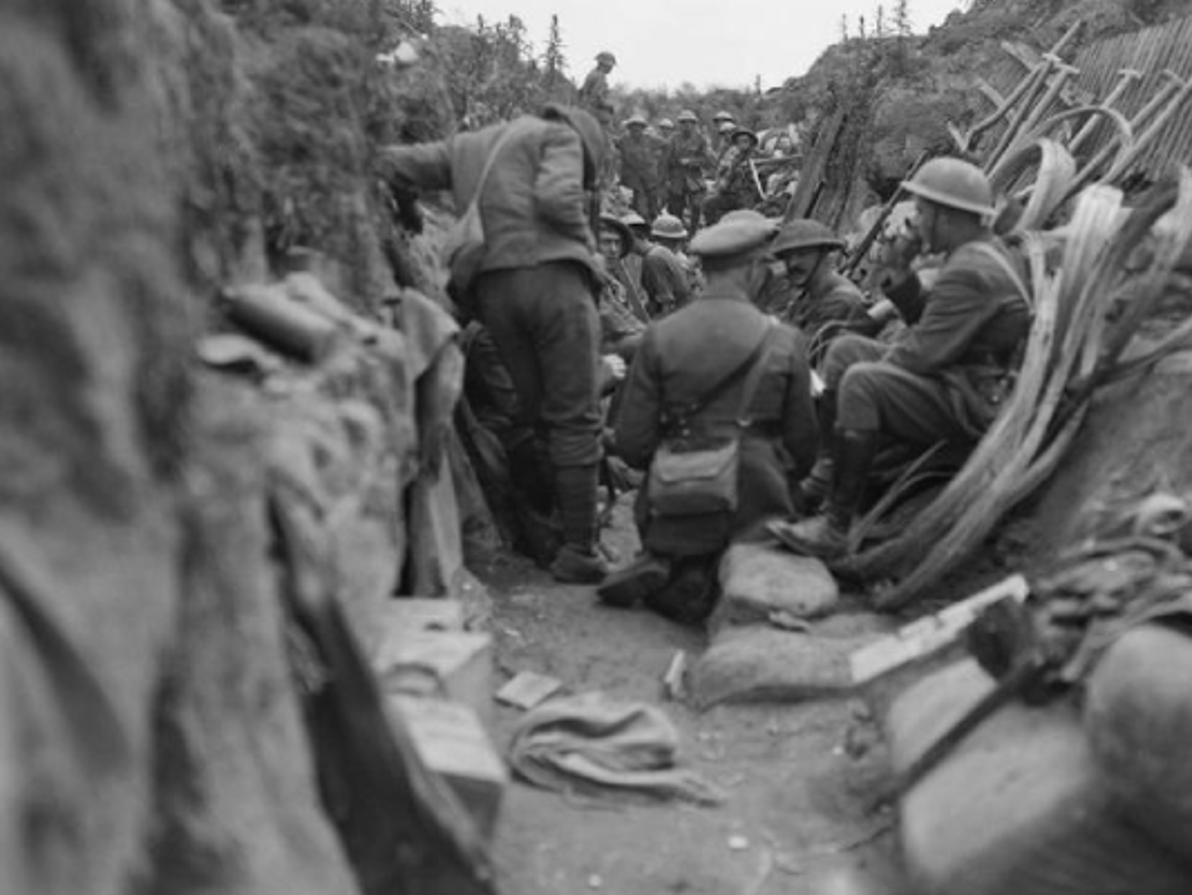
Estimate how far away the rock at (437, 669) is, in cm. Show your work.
Endpoints: (380, 672), (492, 672)
Real span ≈ 31.0 cm
Span in pixels = 492 - 380 = 112 px
Focal length ≈ 1460 px
Distance from the camera = focal length * real span / span in pixels = 1460 * 31.0 / 112 = 404.1 cm
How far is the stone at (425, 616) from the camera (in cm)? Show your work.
Endpoints: (385, 614), (465, 614)
Real span ≈ 24.2 cm
Span in pixels = 465 - 385 = 80 px
Distance from the camera = focal length * real span / span in pixels = 1460 * 24.2 / 80 = 441.6 cm
